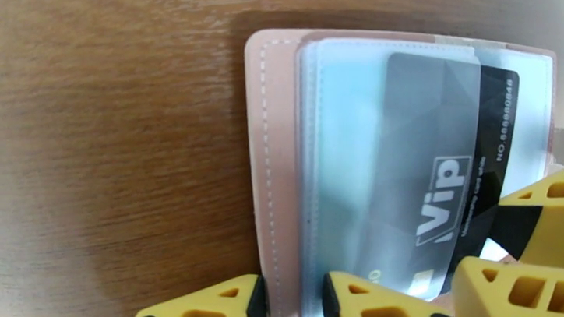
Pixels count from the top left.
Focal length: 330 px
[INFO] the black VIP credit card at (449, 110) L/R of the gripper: Right
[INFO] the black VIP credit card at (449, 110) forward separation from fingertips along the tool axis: 2.1 cm
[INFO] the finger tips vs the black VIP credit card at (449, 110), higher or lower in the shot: Lower
